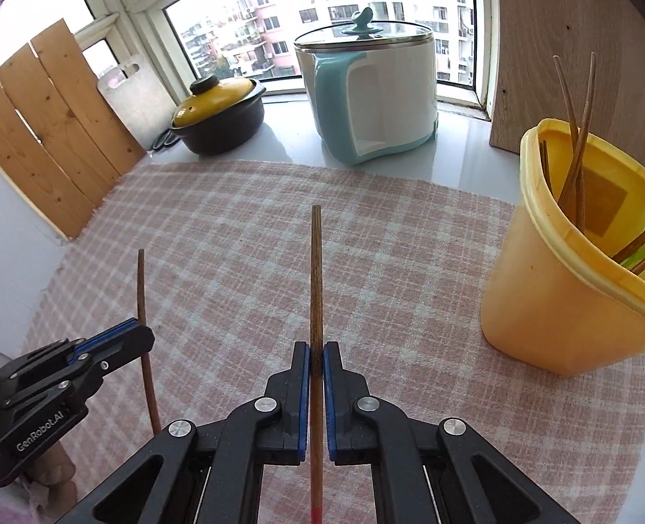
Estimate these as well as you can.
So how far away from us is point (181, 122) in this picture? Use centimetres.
35.6 cm
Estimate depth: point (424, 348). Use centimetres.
19.3 cm
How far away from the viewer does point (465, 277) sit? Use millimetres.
216 mm
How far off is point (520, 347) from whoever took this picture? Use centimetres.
14.9 cm
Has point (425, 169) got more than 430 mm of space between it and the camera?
No
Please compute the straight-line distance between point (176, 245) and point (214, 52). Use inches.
19.9 in
